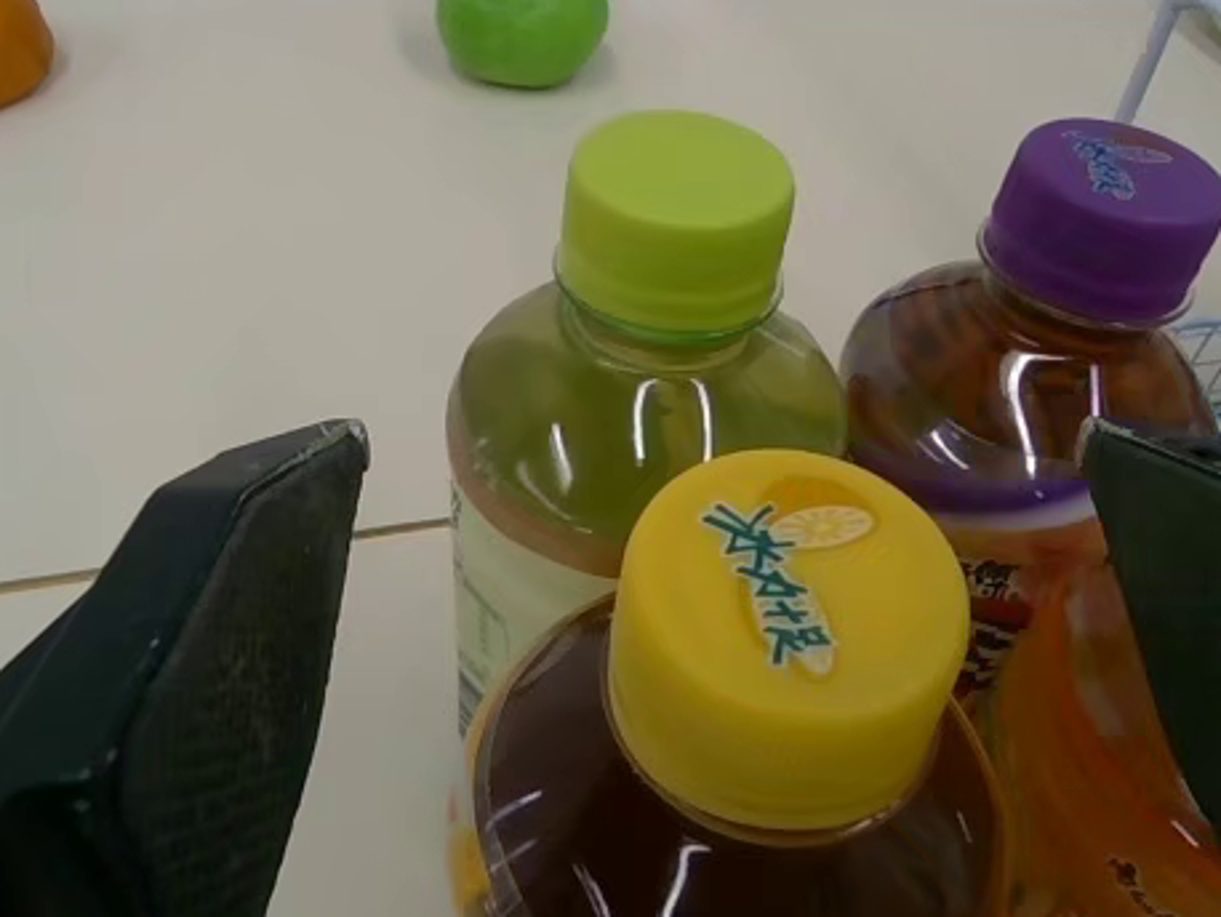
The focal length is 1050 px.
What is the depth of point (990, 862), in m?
0.104
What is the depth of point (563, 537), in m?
0.143
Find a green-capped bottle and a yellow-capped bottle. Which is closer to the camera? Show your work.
Green-capped bottle: at (654, 363), depth ≈ 13.9 cm
Yellow-capped bottle: at (726, 779), depth ≈ 8.3 cm
Depths: 8.3 < 13.9
Answer: yellow-capped bottle
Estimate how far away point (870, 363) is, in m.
0.170
